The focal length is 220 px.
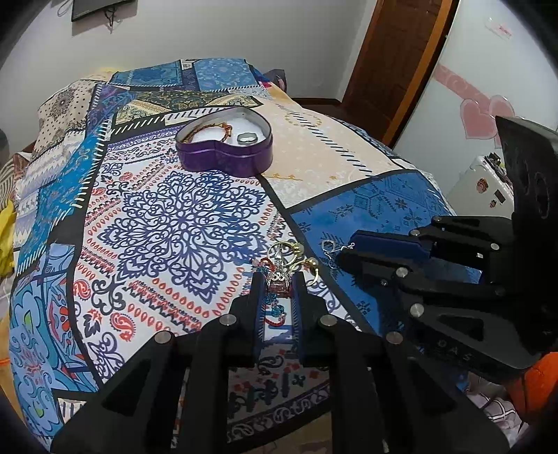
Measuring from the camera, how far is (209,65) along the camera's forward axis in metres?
0.559

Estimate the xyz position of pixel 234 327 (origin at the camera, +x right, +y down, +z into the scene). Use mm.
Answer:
(-18, 40, 76)

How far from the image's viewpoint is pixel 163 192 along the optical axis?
17.8 centimetres

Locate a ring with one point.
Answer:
(248, 138)

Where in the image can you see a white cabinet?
[484,184]

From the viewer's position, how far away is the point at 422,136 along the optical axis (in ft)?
2.932

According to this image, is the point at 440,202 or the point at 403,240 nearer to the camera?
the point at 403,240

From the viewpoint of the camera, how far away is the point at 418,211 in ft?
0.589

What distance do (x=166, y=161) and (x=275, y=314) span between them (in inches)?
7.69

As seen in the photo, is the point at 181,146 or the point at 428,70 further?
the point at 428,70

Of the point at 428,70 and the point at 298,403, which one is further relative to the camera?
the point at 428,70

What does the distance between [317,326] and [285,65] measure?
185.4 cm

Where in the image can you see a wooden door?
(394, 56)

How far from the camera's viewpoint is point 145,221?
0.503ft

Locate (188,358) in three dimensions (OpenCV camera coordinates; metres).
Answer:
(-0.033, 0.048, 0.061)

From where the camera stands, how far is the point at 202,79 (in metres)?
0.542

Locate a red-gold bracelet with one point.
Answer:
[212, 131]

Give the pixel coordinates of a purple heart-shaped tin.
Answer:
(227, 153)

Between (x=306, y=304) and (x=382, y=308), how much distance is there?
6.6 centimetres

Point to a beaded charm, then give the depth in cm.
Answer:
(275, 310), 12.2 cm

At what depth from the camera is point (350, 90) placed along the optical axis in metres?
1.749

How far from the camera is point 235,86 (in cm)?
56.6

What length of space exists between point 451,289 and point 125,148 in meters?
0.337
